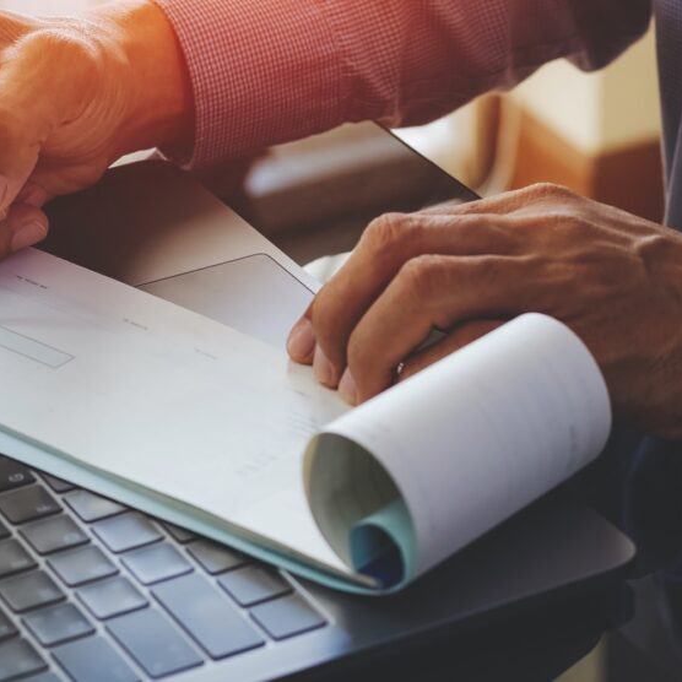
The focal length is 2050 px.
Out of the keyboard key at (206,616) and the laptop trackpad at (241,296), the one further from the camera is the laptop trackpad.
